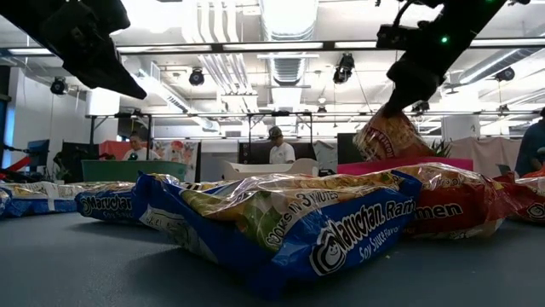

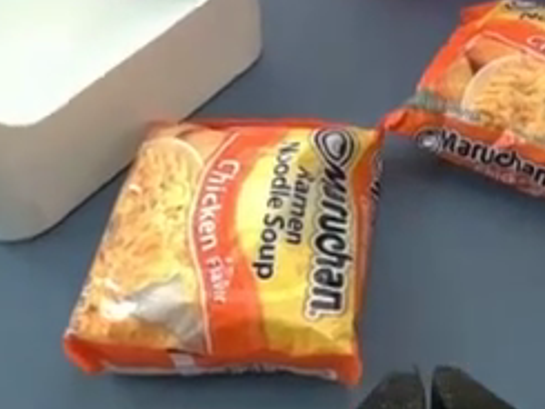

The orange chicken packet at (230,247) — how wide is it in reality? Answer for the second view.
I'd say 10.6 cm.
